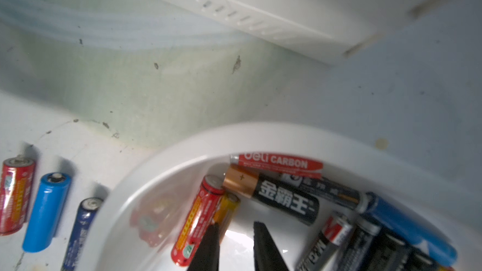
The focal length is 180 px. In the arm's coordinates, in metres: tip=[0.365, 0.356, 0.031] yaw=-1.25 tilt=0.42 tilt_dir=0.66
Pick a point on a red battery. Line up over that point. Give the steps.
Red battery: at (198, 220)
Going straight down, the gripper lands at: (232, 222)
Error right in the picture ≈ -0.018 m
Error up in the picture ≈ 0.004 m
Picture right, in the arm's axes = (cos(yaw), sin(yaw)) = (cos(-1.25), sin(-1.25)) = (0.315, -0.949)
Picture up, in the arm's axes = (-sin(yaw), cos(yaw)) = (0.949, 0.315)
Move = error right × picture right + error up × picture up = -0.018 × (0.315, -0.949) + 0.004 × (0.949, 0.315) = (-0.002, 0.018) m
Goal = tip + move = (0.365, 0.356) + (-0.002, 0.018) = (0.363, 0.374) m
Distance to move = √((-0.002)² + 0.018²) = 0.018 m
Lined up to begin with (within 0.02 m)? 0.018 < 0.02, so yes
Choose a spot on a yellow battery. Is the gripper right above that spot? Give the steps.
Yellow battery: at (227, 212)
Going straight down, the gripper lands at: (232, 222)
Error right in the picture ≈ -0.003 m
Error up in the picture ≈ 0.006 m
Picture right, in the arm's axes = (cos(yaw), sin(yaw)) = (cos(-1.25), sin(-1.25)) = (0.315, -0.949)
Picture up, in the arm's axes = (-sin(yaw), cos(yaw)) = (0.949, 0.315)
Move = error right × picture right + error up × picture up = -0.003 × (0.315, -0.949) + 0.006 × (0.949, 0.315) = (0.005, 0.005) m
Goal = tip + move = (0.365, 0.356) + (0.005, 0.005) = (0.370, 0.361) m
Distance to move = √(0.005² + 0.005²) = 0.007 m
Lined up (within 0.02 m)? 0.007 < 0.02, so yes
